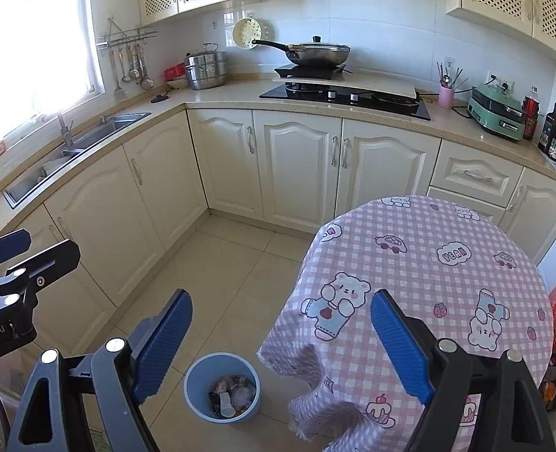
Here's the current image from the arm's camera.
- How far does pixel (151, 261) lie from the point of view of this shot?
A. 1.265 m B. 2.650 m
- A
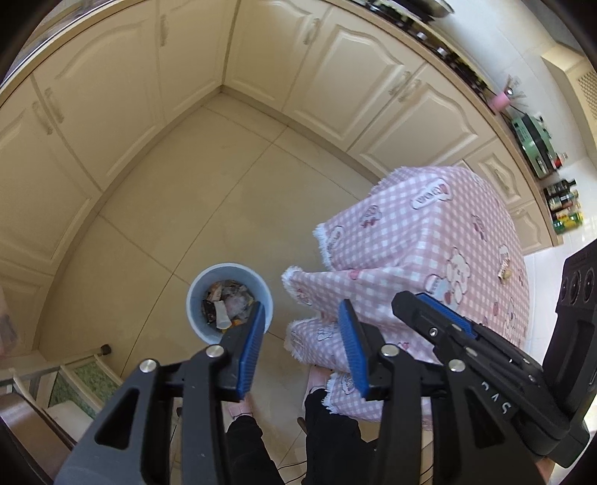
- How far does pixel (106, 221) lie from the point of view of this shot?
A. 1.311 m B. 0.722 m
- B
